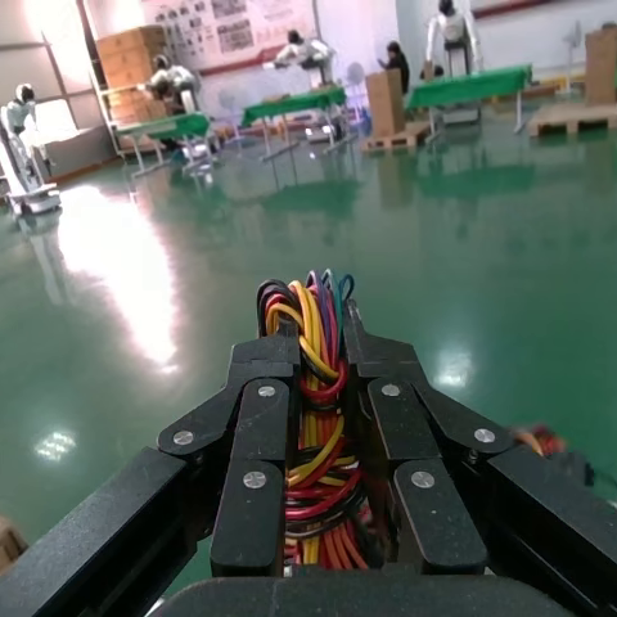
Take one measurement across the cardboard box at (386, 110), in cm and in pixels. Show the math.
Physical size ~ 73.2 cm
Opposite edges: (382, 72), (390, 136)
Apparent size = sqrt((390 - 382)**2 + (136 - 72)**2) = 64 px
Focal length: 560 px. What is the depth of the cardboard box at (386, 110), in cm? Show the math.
Depth = focal length * physical size / apparent size = 560 * 73.2 / 64 = 640.5 cm
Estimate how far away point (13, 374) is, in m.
3.015
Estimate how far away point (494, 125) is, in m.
7.193
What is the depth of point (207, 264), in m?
4.137
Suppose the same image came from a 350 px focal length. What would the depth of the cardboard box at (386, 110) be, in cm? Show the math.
Depth = focal length * physical size / apparent size = 350 * 73.2 / 64 = 400.3 cm
